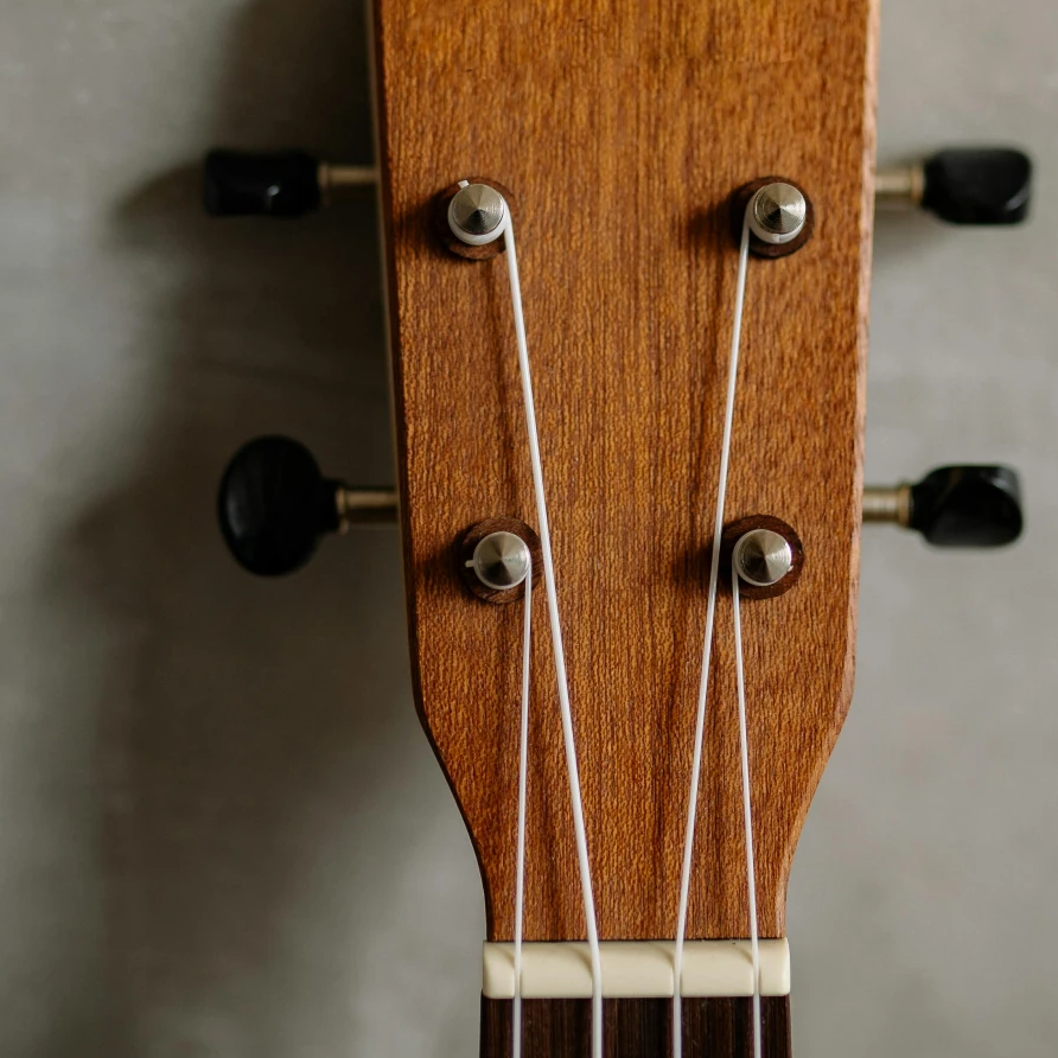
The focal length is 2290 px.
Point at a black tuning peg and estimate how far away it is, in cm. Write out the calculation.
Location: (290, 505)
Endpoints: (220, 505), (395, 505)
Apparent size = 395 - 220 = 175 px
Actual size ≈ 2.2 cm
Distance from the camera = focal length × actual size / apparent size = 2290 × 2.2 / 175 = 28.8 cm
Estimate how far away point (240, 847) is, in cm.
31.0
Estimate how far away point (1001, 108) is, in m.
0.306
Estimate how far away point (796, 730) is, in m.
0.270
